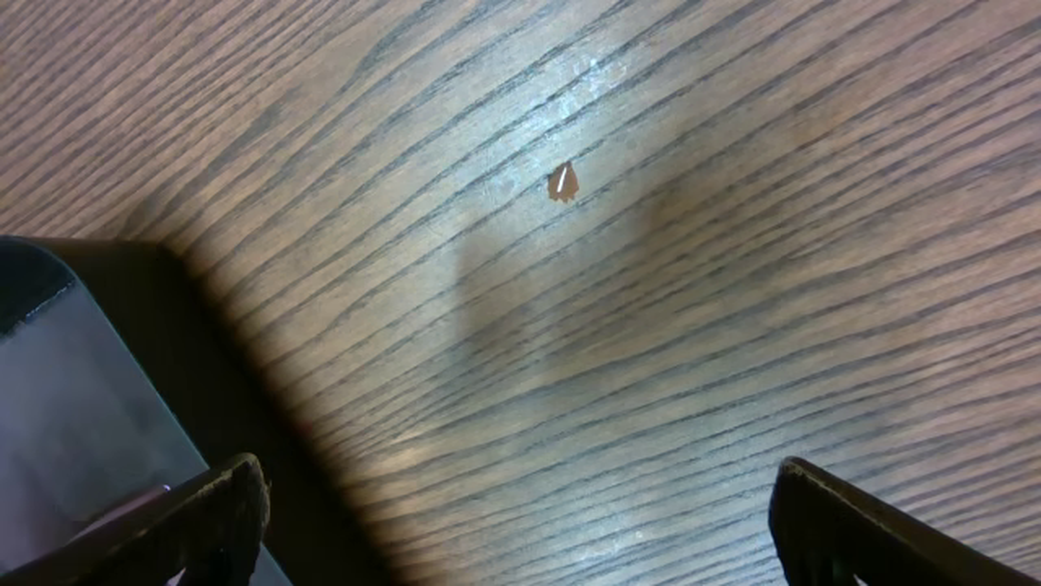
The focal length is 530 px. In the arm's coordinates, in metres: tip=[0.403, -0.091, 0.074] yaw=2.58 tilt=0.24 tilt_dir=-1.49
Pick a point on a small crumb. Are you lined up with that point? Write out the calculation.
Small crumb: at (561, 179)
Where the gripper would land: (552, 343)
Offset right in the picture ≈ 0.001 m
Offset up in the picture ≈ 0.051 m
Picture right, in the arm's axes = (cos(yaw), sin(yaw)) = (cos(2.58), sin(2.58)) = (-0.846, 0.533)
Picture up, in the arm's axes = (-sin(yaw), cos(yaw)) = (-0.533, -0.846)
Move = offset right × picture right + offset up × picture up = 0.001 × (-0.846, 0.533) + 0.051 × (-0.533, -0.846) = (-0.028, -0.043) m
New position = tip + move = (0.403, -0.091) + (-0.028, -0.043) = (0.375, -0.134) m
Distance to move = √((-0.028)² + (-0.043)²) = 0.051 m
Lined up (within 0.02 m)? 0.051 ≥ 0.02, so no
